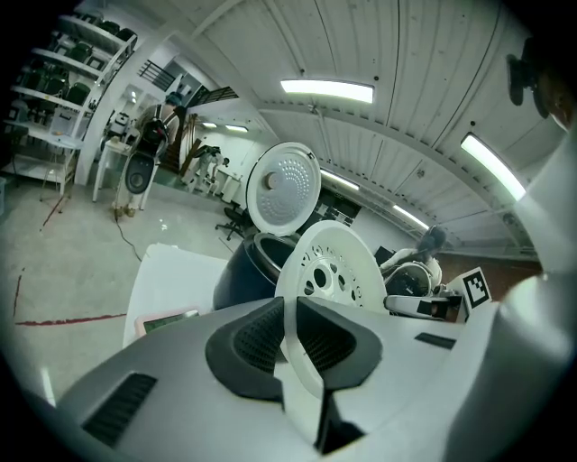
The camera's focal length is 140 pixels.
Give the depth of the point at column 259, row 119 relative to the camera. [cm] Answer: 280.6 cm
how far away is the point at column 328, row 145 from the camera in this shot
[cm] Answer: 293.3 cm
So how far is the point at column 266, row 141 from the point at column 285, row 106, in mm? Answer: 1687 mm
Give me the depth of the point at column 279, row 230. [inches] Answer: 16.2 in
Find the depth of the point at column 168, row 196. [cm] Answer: 216.7 cm
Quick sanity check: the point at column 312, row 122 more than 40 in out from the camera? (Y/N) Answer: Y
